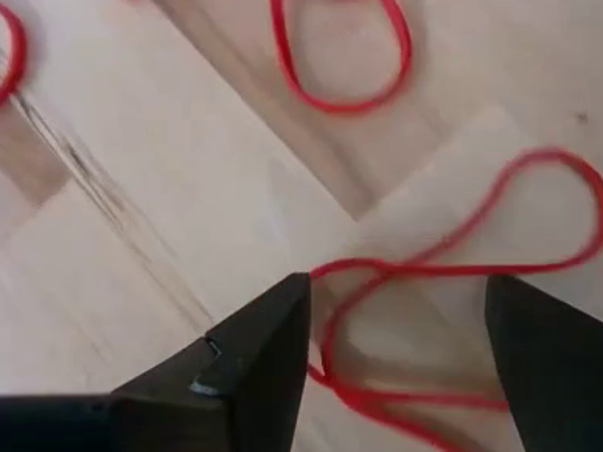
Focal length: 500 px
Question: Looking at this photo, what's the depth of the surface at (572,215)? Round it. Write numbers in words.
Answer: Ten centimetres

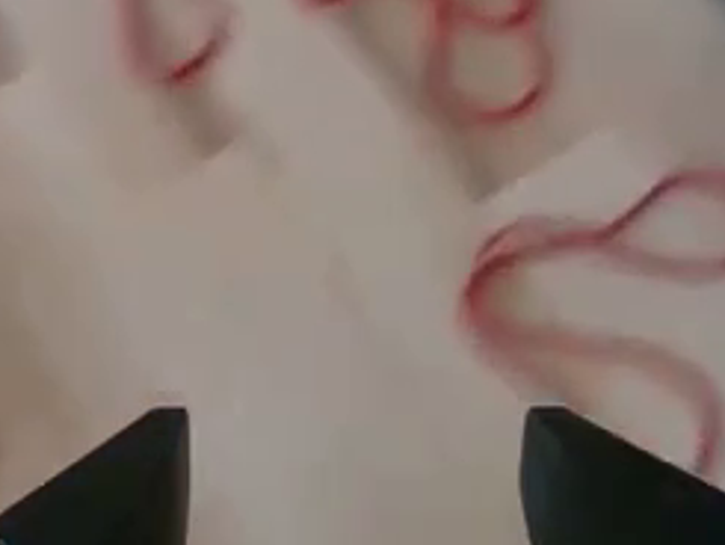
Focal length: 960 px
Question: Looking at this photo, what's the depth of the surface at (261,16)? Round it. Write numbers in words.
Answer: Thirty centimetres

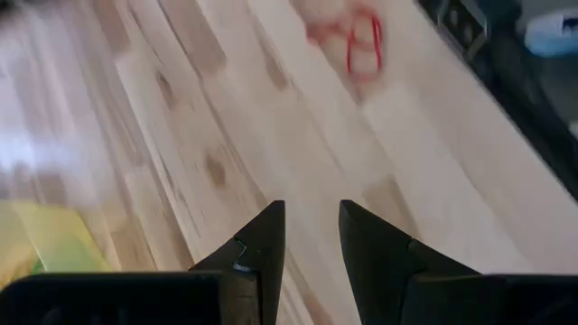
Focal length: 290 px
Question: Looking at this photo, what's the depth of the surface at (118,174)? Round it. Write numbers in words.
Answer: Thirty-four centimetres

